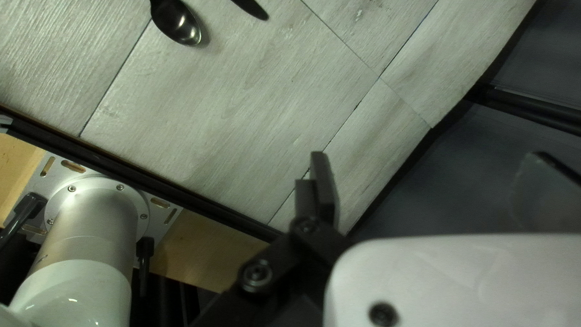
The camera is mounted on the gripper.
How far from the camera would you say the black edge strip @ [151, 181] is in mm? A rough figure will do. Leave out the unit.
454
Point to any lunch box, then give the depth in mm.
Not in view.
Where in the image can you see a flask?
Can't see any flask.
